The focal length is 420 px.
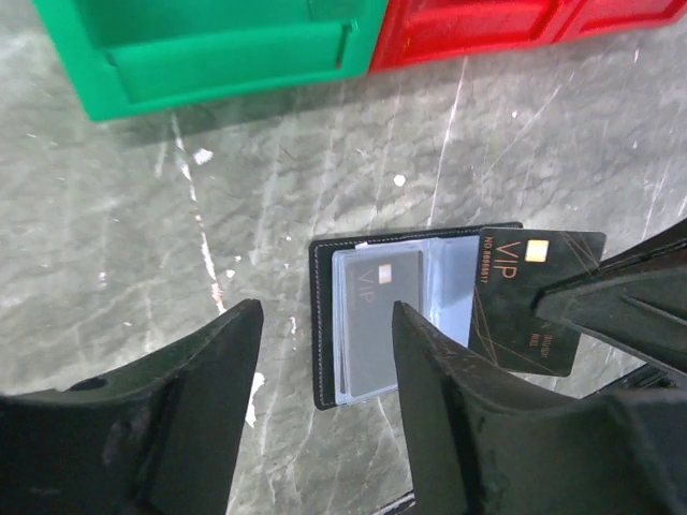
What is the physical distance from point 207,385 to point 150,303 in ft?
0.43

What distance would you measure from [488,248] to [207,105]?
0.489ft

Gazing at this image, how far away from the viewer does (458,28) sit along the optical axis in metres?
0.20

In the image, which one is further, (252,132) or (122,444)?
(252,132)

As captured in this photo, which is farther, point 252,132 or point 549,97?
point 549,97

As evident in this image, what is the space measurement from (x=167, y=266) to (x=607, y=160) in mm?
325

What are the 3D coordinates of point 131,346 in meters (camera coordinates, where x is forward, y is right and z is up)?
(0.206, -0.104, -0.042)

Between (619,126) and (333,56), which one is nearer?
(333,56)

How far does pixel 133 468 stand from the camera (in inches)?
2.46

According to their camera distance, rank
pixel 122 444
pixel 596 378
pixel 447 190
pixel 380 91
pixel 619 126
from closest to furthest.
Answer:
pixel 122 444 < pixel 380 91 < pixel 447 190 < pixel 619 126 < pixel 596 378

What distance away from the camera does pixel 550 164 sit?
0.30 m

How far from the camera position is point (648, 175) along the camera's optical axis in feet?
1.15

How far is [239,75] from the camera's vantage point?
17.0 cm

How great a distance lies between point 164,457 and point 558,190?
315 millimetres

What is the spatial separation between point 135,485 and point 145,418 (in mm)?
10

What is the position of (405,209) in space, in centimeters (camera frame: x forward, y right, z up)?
(25.7, 3.8, 3.1)

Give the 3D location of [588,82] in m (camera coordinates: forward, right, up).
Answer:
(0.301, 0.178, 0.129)

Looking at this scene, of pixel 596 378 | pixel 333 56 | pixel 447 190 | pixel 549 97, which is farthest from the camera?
pixel 596 378

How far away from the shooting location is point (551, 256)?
192mm

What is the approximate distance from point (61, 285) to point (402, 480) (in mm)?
250

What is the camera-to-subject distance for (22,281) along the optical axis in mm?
182

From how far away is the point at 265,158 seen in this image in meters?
0.22

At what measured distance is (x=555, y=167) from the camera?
30.3cm
